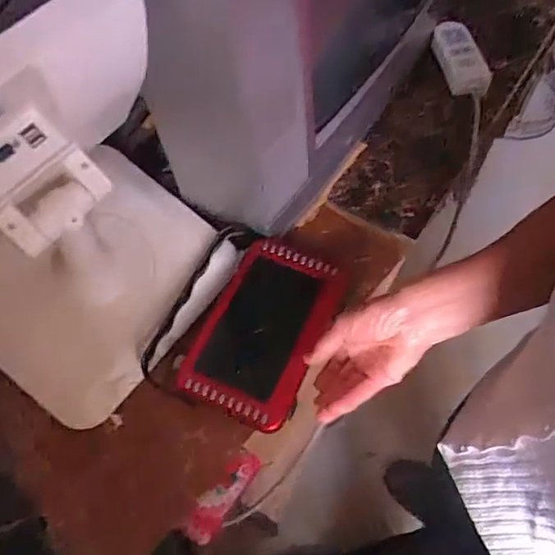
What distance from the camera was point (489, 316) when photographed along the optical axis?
1.583ft

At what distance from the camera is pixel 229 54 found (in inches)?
26.60

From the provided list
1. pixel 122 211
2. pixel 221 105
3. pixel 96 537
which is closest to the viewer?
pixel 96 537

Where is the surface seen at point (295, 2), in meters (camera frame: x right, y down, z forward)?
(0.021, -0.333, 0.662)

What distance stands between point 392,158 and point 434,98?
10.9 cm

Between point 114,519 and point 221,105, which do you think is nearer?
point 114,519

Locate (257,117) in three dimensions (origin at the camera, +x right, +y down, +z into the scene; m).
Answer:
(-0.029, -0.228, 0.781)

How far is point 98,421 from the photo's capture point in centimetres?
59.1

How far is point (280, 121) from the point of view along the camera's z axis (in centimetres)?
80.0

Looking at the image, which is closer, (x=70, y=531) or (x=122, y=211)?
(x=70, y=531)

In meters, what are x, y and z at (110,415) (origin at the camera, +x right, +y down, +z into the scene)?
(-0.181, 0.149, 0.593)

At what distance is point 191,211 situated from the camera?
2.255 ft

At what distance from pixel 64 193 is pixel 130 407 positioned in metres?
0.245

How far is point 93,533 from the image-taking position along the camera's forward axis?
55.6cm

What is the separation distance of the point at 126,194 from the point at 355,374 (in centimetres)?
34.8

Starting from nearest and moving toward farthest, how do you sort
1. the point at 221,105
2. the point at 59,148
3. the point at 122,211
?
the point at 59,148 < the point at 122,211 < the point at 221,105

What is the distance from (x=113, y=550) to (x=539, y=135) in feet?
5.387

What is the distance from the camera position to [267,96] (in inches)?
29.96

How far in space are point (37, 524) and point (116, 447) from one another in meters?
0.105

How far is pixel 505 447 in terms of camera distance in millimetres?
409

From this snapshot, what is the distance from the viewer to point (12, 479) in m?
0.585

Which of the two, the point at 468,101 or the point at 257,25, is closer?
the point at 257,25

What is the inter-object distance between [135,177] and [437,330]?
408mm
